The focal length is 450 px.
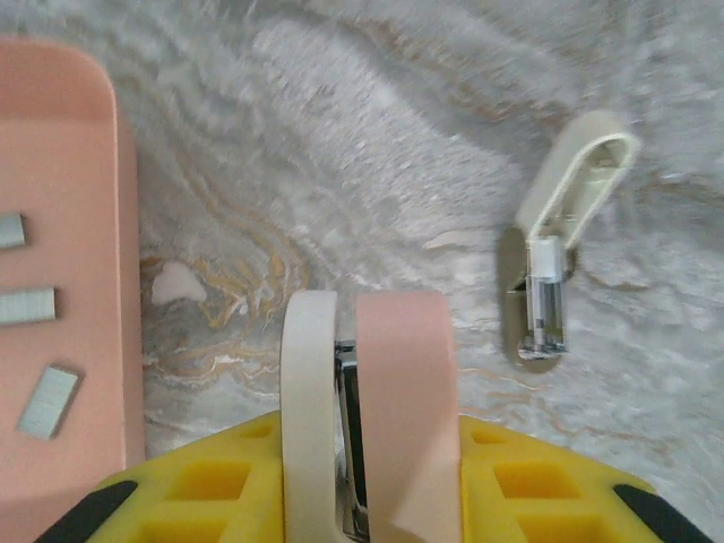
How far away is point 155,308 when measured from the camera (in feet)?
0.60

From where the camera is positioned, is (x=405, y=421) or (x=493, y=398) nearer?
(x=405, y=421)

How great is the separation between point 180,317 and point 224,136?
0.08 metres

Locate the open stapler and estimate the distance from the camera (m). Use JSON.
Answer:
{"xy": [561, 272], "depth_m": 0.193}

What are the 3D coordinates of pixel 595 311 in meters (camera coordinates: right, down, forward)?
(0.113, 0.019, 0.218)

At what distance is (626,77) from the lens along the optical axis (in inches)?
9.44

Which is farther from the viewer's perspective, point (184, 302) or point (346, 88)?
point (346, 88)

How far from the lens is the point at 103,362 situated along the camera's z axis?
0.17m

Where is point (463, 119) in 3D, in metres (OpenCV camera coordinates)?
(0.047, -0.075, 0.218)

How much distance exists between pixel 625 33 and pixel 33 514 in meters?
0.36

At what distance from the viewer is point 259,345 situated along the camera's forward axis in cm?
18.8

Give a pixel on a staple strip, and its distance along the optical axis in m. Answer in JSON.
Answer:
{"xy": [49, 403], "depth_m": 0.165}

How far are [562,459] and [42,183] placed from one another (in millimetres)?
208

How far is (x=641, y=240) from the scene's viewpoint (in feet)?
0.75

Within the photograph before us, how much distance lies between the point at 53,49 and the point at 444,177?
0.16 meters

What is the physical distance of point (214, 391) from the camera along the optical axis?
18.2 cm

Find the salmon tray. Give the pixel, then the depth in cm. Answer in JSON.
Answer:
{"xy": [68, 170], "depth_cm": 18.2}

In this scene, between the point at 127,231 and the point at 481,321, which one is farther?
the point at 481,321

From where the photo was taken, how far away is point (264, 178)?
19.7cm

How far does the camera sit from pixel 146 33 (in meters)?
0.20
